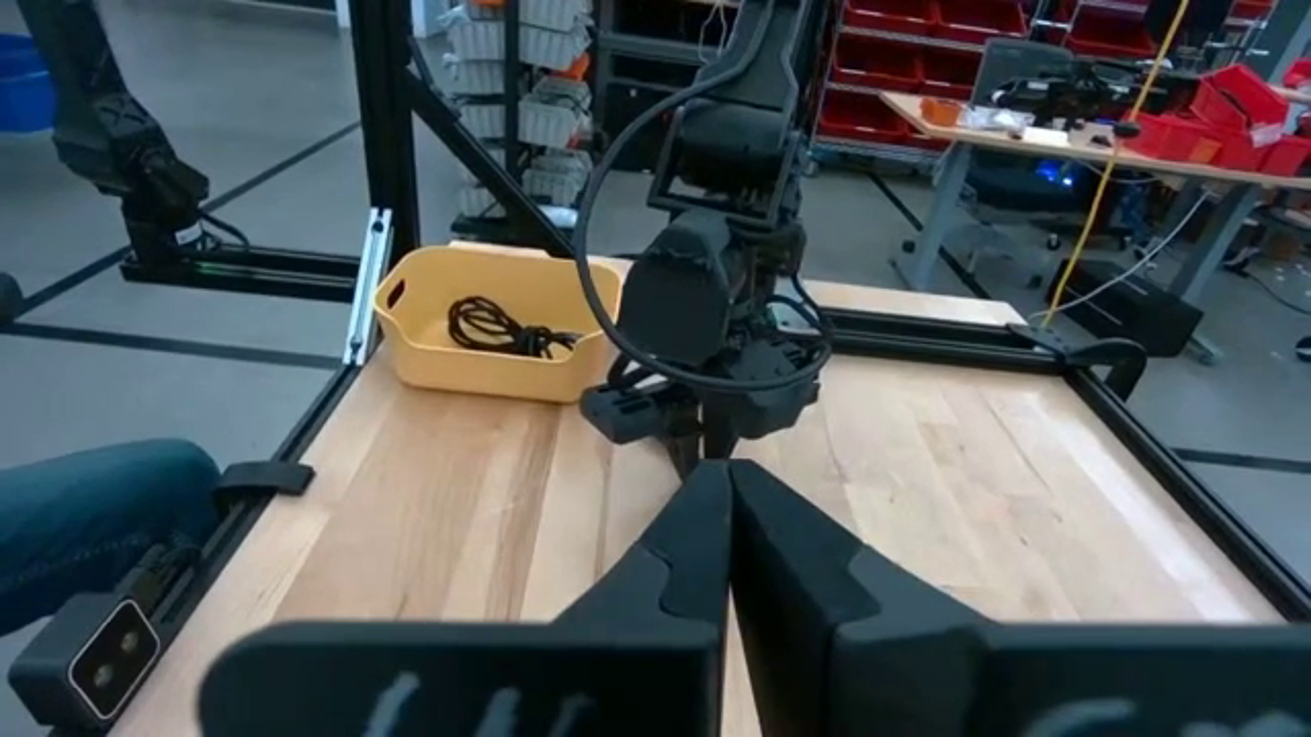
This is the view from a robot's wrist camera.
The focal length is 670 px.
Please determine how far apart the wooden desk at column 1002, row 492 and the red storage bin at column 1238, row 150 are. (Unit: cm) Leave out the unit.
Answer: 244.4
